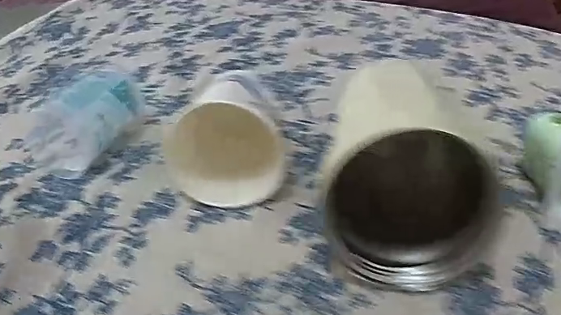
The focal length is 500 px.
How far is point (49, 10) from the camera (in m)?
0.740
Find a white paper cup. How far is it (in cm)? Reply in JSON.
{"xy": [224, 153], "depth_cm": 29.6}
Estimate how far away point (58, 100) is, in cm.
33.5
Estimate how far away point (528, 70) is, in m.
0.422
